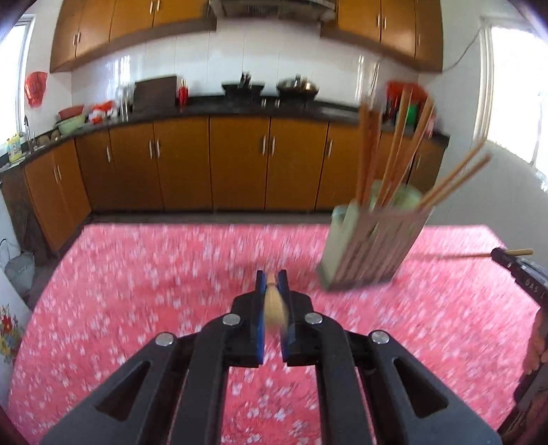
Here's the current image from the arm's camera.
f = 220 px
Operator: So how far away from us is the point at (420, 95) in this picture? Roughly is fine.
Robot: Somewhere near 1443 mm.
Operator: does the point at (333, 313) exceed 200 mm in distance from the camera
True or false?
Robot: true
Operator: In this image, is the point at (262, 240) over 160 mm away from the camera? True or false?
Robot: true
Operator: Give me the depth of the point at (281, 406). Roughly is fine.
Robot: It's 162 mm away.
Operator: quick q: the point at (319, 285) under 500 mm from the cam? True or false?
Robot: true
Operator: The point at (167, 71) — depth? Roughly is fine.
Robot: Maybe 1404 mm.
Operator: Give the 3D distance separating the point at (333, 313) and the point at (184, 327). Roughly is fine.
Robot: Around 195 mm.
